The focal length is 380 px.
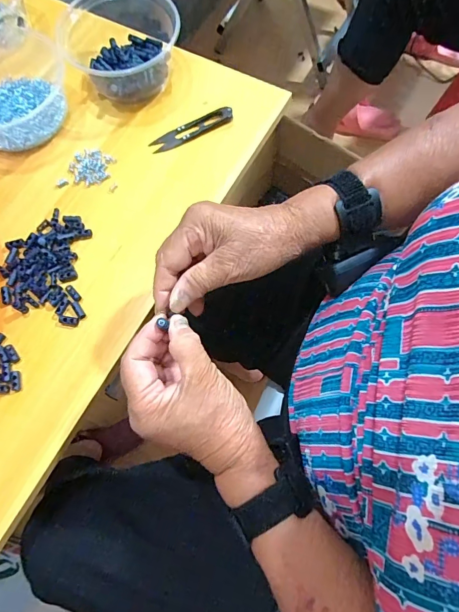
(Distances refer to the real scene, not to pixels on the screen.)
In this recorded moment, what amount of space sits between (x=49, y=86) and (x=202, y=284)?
36.3 centimetres

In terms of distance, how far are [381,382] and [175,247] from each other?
173 millimetres

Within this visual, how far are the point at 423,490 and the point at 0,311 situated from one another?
39.7cm

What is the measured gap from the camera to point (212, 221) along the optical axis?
28.2 centimetres

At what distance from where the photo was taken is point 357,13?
73.2 cm

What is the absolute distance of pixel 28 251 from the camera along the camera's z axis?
1.296 ft

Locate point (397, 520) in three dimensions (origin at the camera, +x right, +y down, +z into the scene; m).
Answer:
(0.080, 0.102, 0.174)

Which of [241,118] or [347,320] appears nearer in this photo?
[347,320]

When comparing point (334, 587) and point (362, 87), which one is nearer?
point (334, 587)

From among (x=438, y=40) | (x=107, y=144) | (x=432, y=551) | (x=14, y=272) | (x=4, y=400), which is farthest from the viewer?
(x=438, y=40)

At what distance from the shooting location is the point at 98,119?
0.46 m

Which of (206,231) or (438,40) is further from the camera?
(438,40)

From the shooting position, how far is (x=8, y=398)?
14.09 inches

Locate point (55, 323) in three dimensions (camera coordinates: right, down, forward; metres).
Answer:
(-0.176, 0.019, 0.380)

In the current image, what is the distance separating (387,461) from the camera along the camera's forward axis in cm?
19.7

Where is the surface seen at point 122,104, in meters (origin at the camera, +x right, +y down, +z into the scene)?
(-0.130, -0.244, 0.468)

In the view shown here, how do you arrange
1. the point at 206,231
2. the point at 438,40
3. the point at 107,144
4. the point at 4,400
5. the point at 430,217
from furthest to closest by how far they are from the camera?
the point at 438,40 > the point at 107,144 > the point at 4,400 > the point at 206,231 > the point at 430,217

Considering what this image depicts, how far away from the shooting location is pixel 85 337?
375 millimetres

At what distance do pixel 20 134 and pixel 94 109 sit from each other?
0.09m

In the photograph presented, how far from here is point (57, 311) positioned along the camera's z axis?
0.38 metres

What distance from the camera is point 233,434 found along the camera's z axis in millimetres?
256

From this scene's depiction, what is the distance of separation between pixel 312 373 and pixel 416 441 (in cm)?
13.0

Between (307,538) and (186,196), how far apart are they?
348 mm
